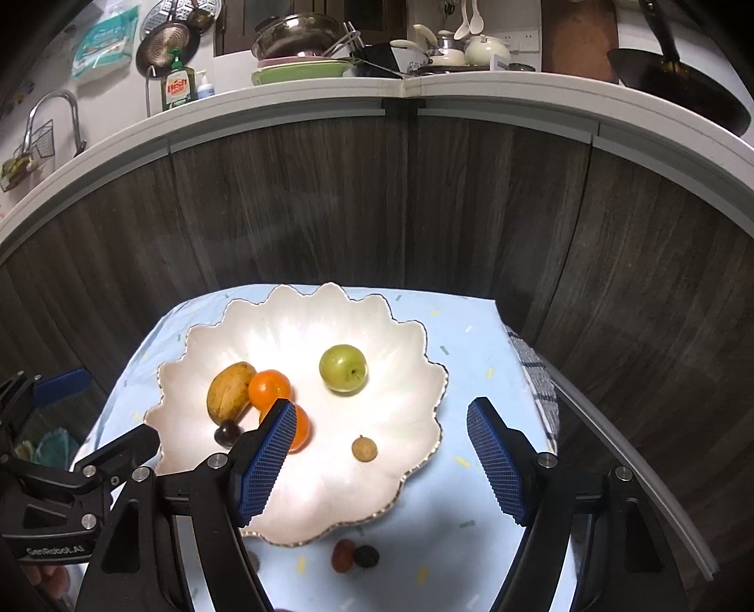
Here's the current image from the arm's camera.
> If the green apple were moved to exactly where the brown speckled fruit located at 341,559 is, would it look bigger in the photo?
Yes.
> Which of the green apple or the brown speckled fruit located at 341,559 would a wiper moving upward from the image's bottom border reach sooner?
The brown speckled fruit.
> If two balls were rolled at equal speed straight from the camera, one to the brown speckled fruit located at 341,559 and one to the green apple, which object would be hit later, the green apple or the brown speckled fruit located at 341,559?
The green apple.
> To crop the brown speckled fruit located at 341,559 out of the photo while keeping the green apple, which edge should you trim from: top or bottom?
Bottom.
